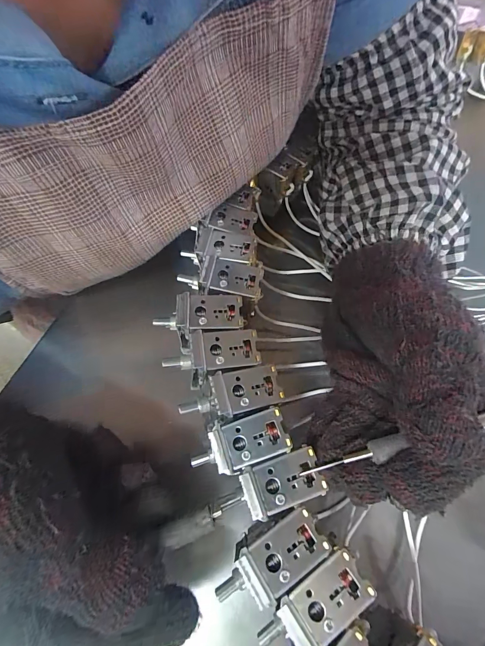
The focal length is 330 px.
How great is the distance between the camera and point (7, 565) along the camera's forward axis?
0.400 feet

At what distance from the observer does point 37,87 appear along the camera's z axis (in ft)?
0.448

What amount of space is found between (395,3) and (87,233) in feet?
0.723

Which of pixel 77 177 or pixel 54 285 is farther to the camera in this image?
pixel 54 285

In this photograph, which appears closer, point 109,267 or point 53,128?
point 53,128

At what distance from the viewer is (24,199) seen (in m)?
0.160

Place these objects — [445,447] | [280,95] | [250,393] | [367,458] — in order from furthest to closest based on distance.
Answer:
[280,95] → [250,393] → [367,458] → [445,447]

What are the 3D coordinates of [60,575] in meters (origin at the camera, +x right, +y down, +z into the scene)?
(-0.067, 0.094, 0.124)

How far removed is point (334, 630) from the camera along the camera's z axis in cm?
13.6

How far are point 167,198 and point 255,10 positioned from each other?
0.099 m

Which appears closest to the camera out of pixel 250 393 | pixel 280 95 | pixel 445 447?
pixel 445 447

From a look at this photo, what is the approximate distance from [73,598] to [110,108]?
193 mm

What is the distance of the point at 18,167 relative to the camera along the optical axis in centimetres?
14.7

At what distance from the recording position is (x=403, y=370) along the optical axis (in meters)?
0.149

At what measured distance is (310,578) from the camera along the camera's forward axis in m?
0.143

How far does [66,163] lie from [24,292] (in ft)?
0.333

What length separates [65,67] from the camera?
0.136 m

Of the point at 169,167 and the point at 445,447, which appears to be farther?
the point at 169,167

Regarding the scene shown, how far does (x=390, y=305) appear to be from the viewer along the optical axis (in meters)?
0.161

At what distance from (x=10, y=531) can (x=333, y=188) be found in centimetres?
26.6

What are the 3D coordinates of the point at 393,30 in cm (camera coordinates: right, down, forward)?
(9.5, -18.4, 20.5)

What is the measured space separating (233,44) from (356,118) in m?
0.124

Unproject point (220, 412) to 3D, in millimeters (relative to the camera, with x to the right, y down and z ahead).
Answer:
(-11, 44, 164)
